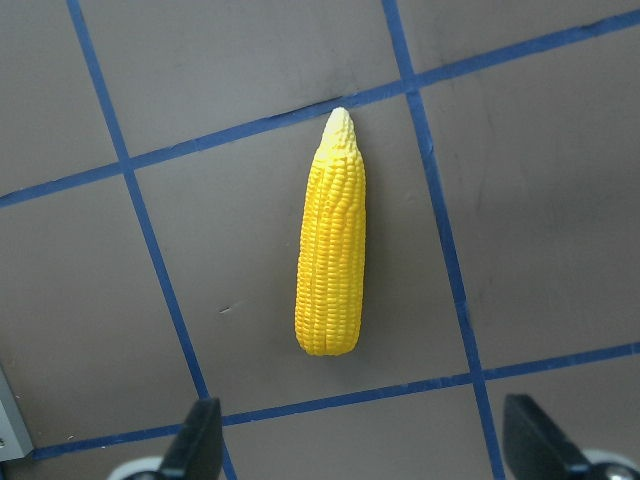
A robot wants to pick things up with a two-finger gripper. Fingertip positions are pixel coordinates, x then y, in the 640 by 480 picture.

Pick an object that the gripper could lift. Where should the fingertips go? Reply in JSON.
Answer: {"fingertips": [[290, 228], [380, 235]]}

